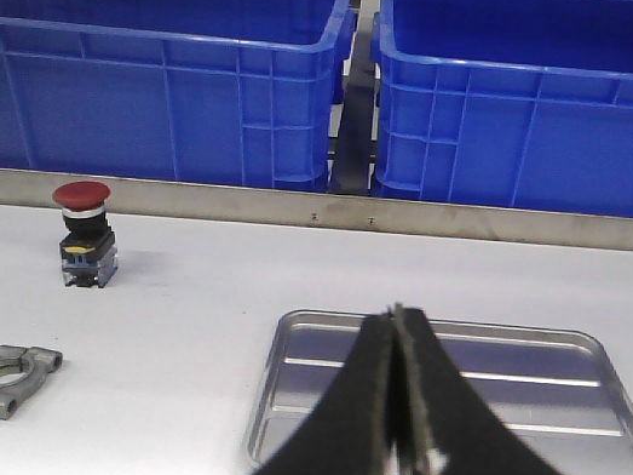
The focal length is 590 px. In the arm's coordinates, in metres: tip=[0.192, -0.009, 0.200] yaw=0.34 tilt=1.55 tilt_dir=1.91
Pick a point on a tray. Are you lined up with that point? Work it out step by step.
Tray: pixel (521, 359)
Spot straight below the gripper: below the image
Offset right in the image: about 0.100 m
Offset up in the image: about 0.259 m
Image right, in the arm's axes = (cos(yaw), sin(yaw)) = (cos(0.34), sin(0.34)) = (0.943, 0.333)
Image up, in the arm's axes = (-sin(yaw), cos(yaw)) = (-0.333, 0.943)
Move = offset right * image right + offset up * image up = 0.100 * (0.943, 0.333) + 0.259 * (-0.333, 0.943) = (0.008, 0.278) m
Goal = tip + move = (0.192, -0.009) + (0.008, 0.278) = (0.200, 0.269) m
Length of the move = sqrt(0.008^2 + 0.278^2) = 0.278 m
Lined up (within 0.02 m)? 0.278 >= 0.02, so no
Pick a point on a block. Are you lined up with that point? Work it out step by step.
Block: pixel (18, 375)
Spot straight below the gripper: below the image
Offset right in the image: about -0.225 m
Offset up in the image: about 0.207 m
Image right, in the arm's axes = (cos(yaw), sin(yaw)) = (cos(0.34), sin(0.34)) = (0.943, 0.333)
Image up, in the arm's axes = (-sin(yaw), cos(yaw)) = (-0.333, 0.943)
Move = offset right * image right + offset up * image up = -0.225 * (0.943, 0.333) + 0.207 * (-0.333, 0.943) = (-0.281, 0.120) m
Goal = tip + move = (0.192, -0.009) + (-0.281, 0.120) = (-0.089, 0.111) m
Length of the move = sqrt((-0.281)^2 + 0.120^2) = 0.306 m
Lined up (within 0.02 m)? 0.306 >= 0.02, so no
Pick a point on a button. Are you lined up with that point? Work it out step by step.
Button: pixel (85, 232)
Spot straight below the gripper: below the image
Offset right in the image: about -0.227 m
Offset up in the image: about 0.314 m
Image right, in the arm's axes = (cos(yaw), sin(yaw)) = (cos(0.34), sin(0.34)) = (0.943, 0.333)
Image up, in the arm's axes = (-sin(yaw), cos(yaw)) = (-0.333, 0.943)
Move = offset right * image right + offset up * image up = -0.227 * (0.943, 0.333) + 0.314 * (-0.333, 0.943) = (-0.319, 0.221) m
Goal = tip + move = (0.192, -0.009) + (-0.319, 0.221) = (-0.127, 0.212) m
Length of the move = sqrt((-0.319)^2 + 0.221^2) = 0.388 m
Lined up (within 0.02 m)? 0.388 >= 0.02, so no
